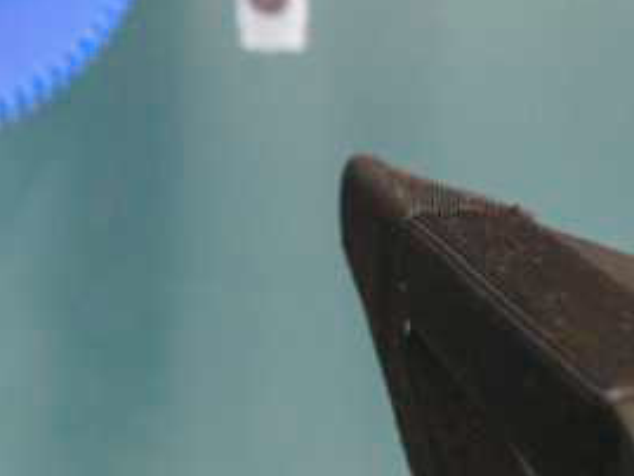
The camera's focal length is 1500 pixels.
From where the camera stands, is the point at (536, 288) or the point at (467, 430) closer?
point at (536, 288)
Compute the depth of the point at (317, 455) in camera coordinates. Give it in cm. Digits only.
35.8
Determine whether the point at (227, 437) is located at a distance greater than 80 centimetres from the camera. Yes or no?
no
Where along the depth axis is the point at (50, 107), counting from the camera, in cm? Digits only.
36.5
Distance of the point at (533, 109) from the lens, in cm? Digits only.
38.7
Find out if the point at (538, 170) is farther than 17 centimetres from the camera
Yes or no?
yes
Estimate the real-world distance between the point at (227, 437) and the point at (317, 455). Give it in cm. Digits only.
2.2
